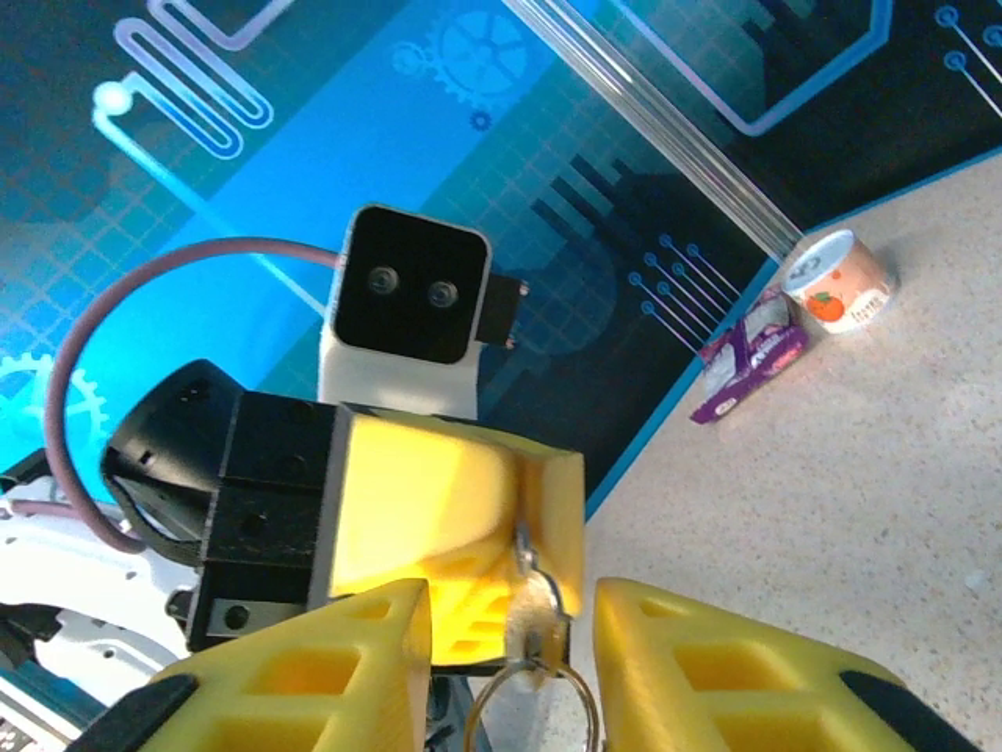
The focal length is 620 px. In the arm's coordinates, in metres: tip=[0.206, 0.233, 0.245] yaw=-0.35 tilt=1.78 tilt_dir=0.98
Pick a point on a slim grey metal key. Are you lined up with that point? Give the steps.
Slim grey metal key: pixel (540, 602)
Spot straight below the gripper: (523, 619)
Error right in the picture ≈ 0.004 m
Error up in the picture ≈ 0.000 m
Picture right, in the arm's axes = (cos(yaw), sin(yaw)) = (cos(-0.35), sin(-0.35)) = (0.939, -0.343)
Picture up, in the arm's axes = (-sin(yaw), cos(yaw)) = (0.343, 0.939)
Move = error right × picture right + error up × picture up = 0.004 × (0.939, -0.343) + 0.000 × (0.343, 0.939) = (0.004, -0.001) m
Goal = tip + move = (0.206, 0.233) + (0.004, -0.001) = (0.210, 0.232) m
Length of the move = √(0.004² + (-0.001)²) = 0.004 m
Lined up (within 0.02 m)? 0.004 < 0.02, so yes
